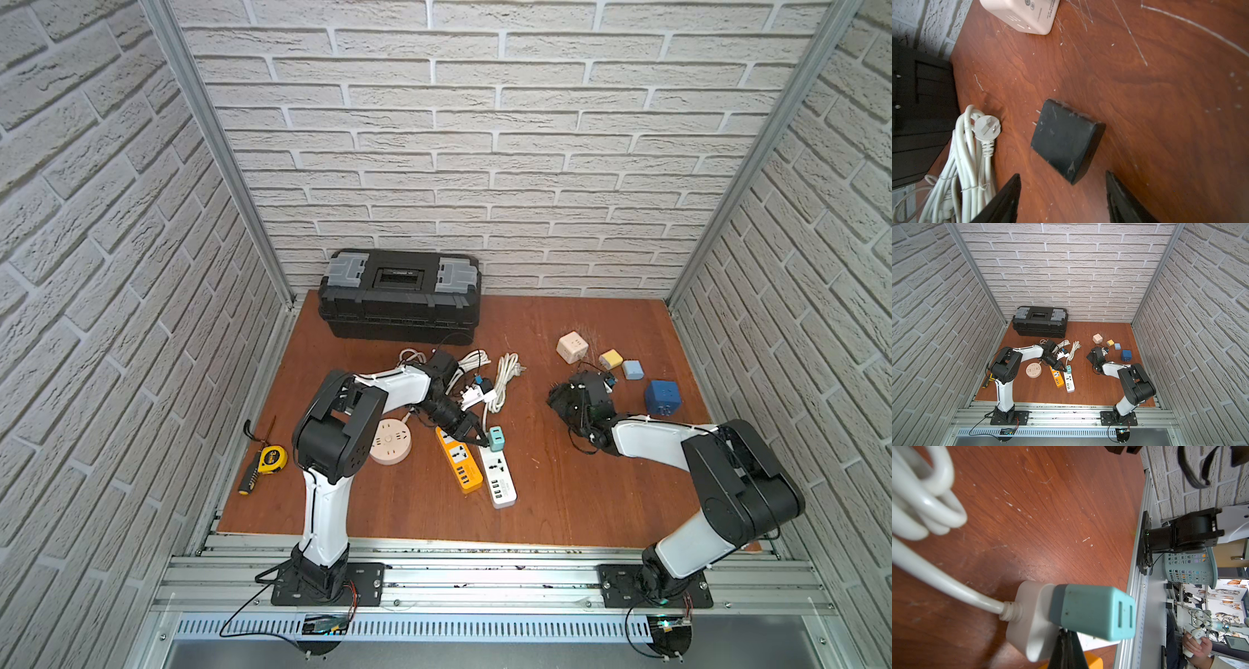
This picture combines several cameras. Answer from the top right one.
How close are the fingertips to the black plug located at (1066, 138), distance-wise? -> 3.0 centimeters.
